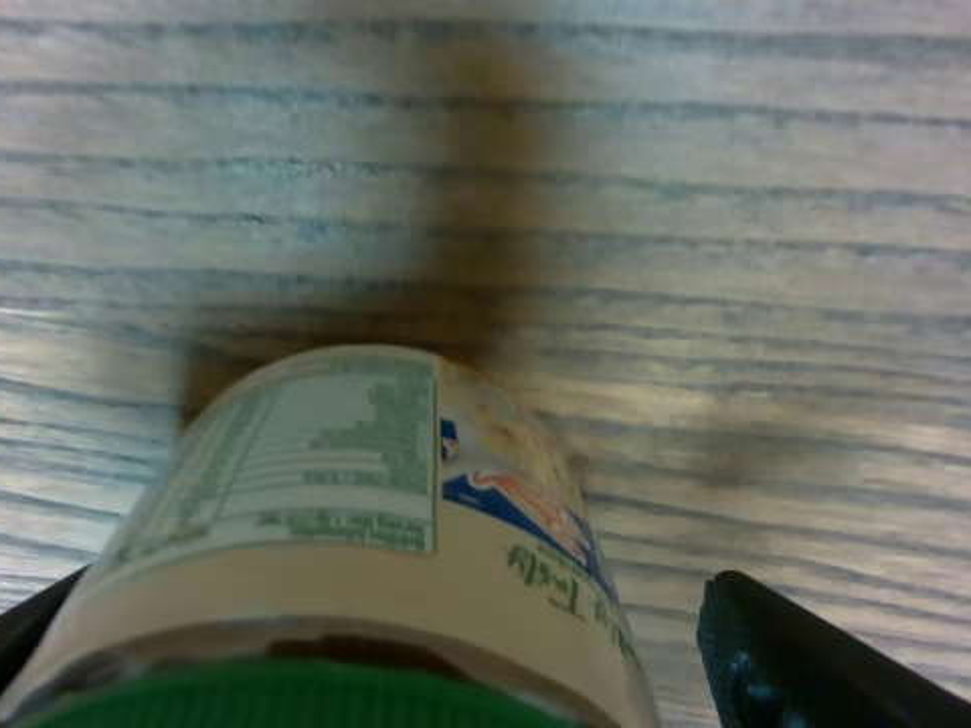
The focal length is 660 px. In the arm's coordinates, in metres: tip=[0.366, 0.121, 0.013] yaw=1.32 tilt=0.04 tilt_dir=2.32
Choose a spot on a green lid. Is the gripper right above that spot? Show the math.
Green lid: at (245, 694)
Going straight down, the gripper lands at: (418, 520)
Gap right in the picture ≈ -0.013 m
Gap up in the picture ≈ 0.028 m (measured parallel to the ground, though from here the point appears below the landing spot)
Picture right, in the arm's axes = (cos(yaw), sin(yaw)) = (cos(1.32), sin(1.32)) = (0.248, 0.969)
Picture up, in the arm's axes = (-sin(yaw), cos(yaw)) = (-0.969, 0.248)
Move = gap right × picture right + gap up × picture up = -0.013 × (0.248, 0.969) + 0.028 × (-0.969, 0.248) = (-0.030, -0.006) m
Goal = tip + move = (0.366, 0.121) + (-0.030, -0.006) = (0.336, 0.115) m
Distance to move = √((-0.030)² + (-0.006)²) = 0.031 m
Lined up (within 0.02 m)? 0.031 ≥ 0.02, so no
